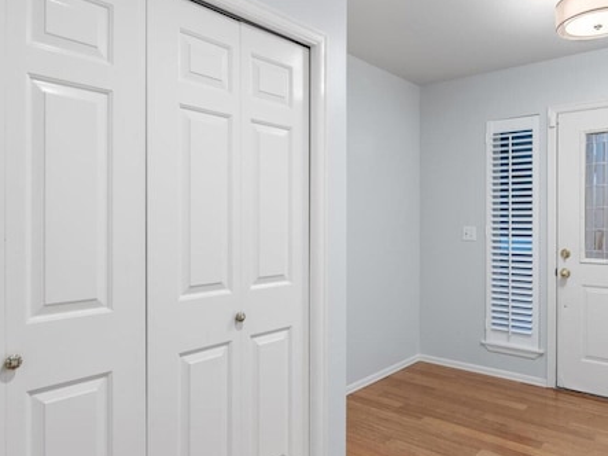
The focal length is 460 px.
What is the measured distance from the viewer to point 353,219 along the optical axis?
140 inches

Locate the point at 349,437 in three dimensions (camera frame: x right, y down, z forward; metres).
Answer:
(0.28, 1.26, 2.78)

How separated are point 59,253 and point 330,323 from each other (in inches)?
46.7

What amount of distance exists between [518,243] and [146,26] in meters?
3.15

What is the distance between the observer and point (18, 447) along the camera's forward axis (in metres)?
1.36

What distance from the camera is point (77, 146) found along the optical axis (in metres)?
1.47

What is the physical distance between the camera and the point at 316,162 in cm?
214

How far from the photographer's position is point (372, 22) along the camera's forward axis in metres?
2.94

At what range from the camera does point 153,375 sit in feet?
5.42

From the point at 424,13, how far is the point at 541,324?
2.50 meters

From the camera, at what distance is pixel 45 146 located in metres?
1.42

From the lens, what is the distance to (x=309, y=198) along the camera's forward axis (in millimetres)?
2163

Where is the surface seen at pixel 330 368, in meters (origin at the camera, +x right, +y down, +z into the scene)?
(0.13, 0.67, 2.19)

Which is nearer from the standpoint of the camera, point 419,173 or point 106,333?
point 106,333

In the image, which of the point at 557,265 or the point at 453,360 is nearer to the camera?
the point at 557,265

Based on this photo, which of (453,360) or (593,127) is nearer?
(593,127)

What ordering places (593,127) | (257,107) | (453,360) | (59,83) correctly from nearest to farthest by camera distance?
1. (59,83)
2. (257,107)
3. (593,127)
4. (453,360)

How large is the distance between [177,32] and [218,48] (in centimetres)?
17

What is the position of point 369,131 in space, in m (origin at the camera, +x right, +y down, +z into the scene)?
(0.54, -0.78, 3.71)

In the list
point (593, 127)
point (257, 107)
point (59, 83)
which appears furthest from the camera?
point (593, 127)

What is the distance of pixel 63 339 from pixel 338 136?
4.57 feet

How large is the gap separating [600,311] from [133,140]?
3.30 m

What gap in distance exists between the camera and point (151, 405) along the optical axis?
1.65m
